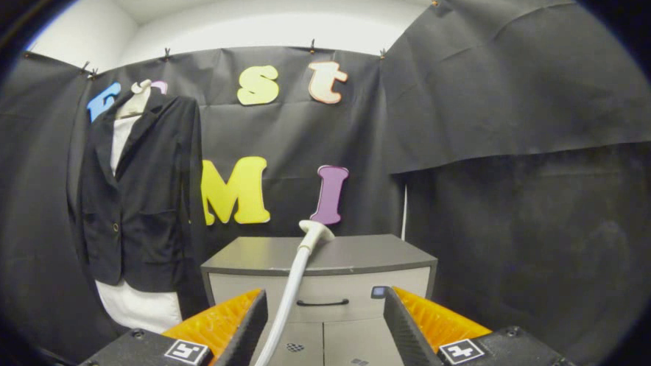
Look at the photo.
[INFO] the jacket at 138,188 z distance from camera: 0.48 metres
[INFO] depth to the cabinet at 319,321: 0.45 metres
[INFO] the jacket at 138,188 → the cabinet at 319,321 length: 0.59 metres
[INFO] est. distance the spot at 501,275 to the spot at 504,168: 0.32 metres
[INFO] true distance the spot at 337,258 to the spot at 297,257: 0.11 metres
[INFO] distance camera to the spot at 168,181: 0.51 metres
